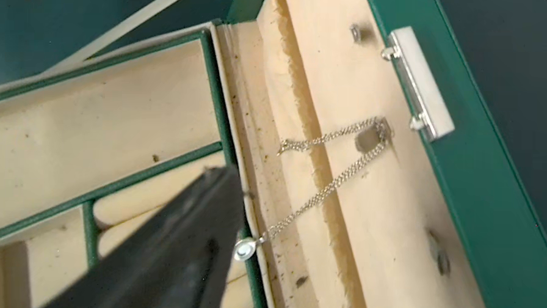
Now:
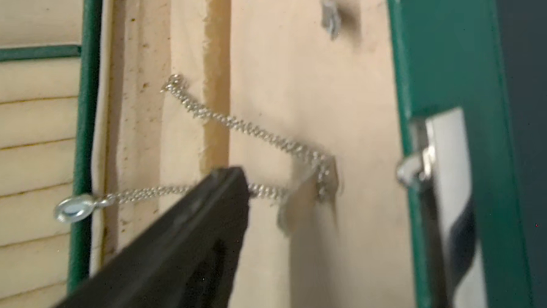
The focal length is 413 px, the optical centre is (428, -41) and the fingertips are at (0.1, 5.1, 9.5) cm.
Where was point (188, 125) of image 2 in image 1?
[300, 161]
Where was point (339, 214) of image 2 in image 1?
[396, 150]
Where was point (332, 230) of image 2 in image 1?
[395, 163]
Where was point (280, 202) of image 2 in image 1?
[368, 170]
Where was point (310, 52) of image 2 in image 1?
[354, 66]
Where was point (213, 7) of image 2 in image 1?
[294, 77]
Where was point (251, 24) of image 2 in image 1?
[320, 75]
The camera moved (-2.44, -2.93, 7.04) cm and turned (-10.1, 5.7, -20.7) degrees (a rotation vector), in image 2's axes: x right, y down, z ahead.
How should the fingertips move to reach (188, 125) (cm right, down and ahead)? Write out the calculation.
In image 1: (300, 161)
Lens distortion: small
Without the rotation = (300, 161) rotated by (10.1, -5.7, 20.7) degrees = (213, 22)
Shift in y = 22 - 125 = -103 px
Pixels from centre = 22 - (-41) = 63 px
Depth = (focal length × move down - pixels from centre × move ahead) / shift = (413 × (-2.93) - 63 × 7.04) / (-103) = (-1210.09 - 443.52) / (-103) = -1653.61 / (-103) = 16.1 cm
Right of the camera ≈ -9.5 cm
Down from the camera ≈ 6.0 cm
Offset = (right, down, depth) - fingertips = (-9.5, 6.0, 16.1) - (0.1, 5.1, 9.5) = (-9.6, 0.9, 6.6) cm
If I closed now, would that point be between the fingertips? no
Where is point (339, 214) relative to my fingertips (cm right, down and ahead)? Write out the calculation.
In image 1: (396, 150)
Lens distortion: small
Without the rotation = (396, 150) rotated by (10.1, -5.7, 20.7) degrees = (307, 42)
Shift in y = 42 - 214 = -172 px
Pixels from centre = 42 - (-41) = 83 px
Depth = (focal length × move down - pixels from centre × move ahead) / shift = (413 × (-2.93) - 83 × 7.04) / (-172) = (-1210.09 - 584.32) / (-172) = -1794.41 / (-172) = 10.4 cm
Right of the camera ≈ -2.3 cm
Down from the camera ≈ 6.0 cm
Offset = (right, down, depth) - fingertips = (-2.3, 6.0, 10.4) - (0.1, 5.1, 9.5) = (-2.4, 0.9, 0.9) cm
If I closed now, would that point be between the fingertips? maybe
